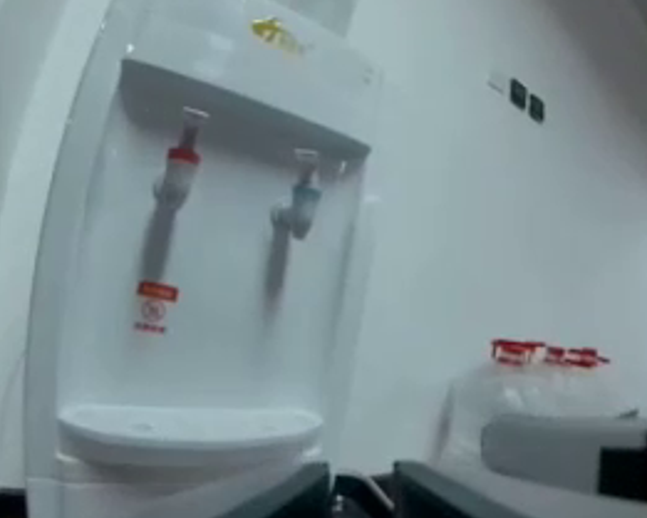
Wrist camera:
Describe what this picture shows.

A white water dispenser with two taps stands against a white wall, with clear containers with red tops to its right and parts of a gripper at the bottom edge.

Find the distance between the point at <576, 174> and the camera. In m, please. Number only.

1.357

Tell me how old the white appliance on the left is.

I can't tell its age from the photo.

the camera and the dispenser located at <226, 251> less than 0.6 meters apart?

yes

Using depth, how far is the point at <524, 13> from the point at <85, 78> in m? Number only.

1.641

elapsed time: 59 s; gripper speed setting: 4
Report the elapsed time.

59 s

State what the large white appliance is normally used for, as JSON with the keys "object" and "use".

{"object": "water dispenser", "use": "dispensing drinking water"}

